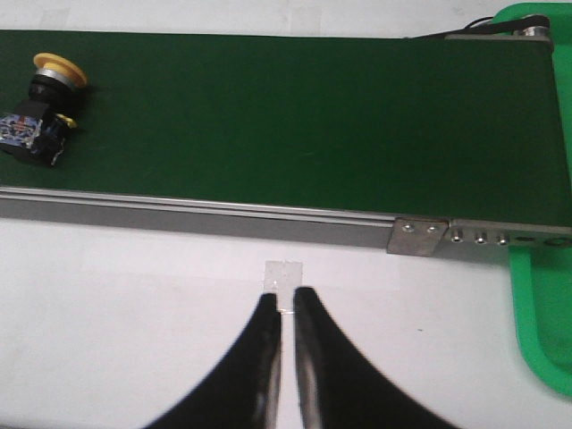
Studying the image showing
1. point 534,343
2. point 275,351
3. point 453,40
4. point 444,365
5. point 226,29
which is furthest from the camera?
point 226,29

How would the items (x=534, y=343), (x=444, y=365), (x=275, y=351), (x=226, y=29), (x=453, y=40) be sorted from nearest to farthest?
(x=275, y=351) < (x=534, y=343) < (x=444, y=365) < (x=453, y=40) < (x=226, y=29)

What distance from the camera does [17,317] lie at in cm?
35.4

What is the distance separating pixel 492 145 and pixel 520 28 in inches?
4.39

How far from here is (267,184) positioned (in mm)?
306

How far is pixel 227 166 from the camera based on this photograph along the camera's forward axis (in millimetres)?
314

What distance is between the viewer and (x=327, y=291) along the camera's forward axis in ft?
1.123

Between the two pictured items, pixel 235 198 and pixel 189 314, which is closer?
pixel 235 198

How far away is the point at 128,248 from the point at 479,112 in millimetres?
294

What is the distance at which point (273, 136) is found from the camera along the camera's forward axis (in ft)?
1.054

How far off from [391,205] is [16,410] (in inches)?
12.14

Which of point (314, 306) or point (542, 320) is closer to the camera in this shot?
point (314, 306)

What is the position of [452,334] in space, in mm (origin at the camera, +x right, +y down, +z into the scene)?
(123, 94, 321)

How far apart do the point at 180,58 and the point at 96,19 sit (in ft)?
0.636

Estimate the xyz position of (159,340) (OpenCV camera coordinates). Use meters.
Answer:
(-0.094, 0.104, 0.338)

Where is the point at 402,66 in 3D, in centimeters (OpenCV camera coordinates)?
(9.0, -10.4, 33.5)

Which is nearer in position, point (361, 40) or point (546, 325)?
point (546, 325)

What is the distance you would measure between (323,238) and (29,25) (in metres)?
0.406

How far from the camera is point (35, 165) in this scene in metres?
0.328

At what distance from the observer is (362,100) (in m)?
0.327

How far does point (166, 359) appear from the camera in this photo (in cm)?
33.1

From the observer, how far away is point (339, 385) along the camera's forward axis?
2.79 inches

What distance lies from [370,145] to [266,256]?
0.122 m
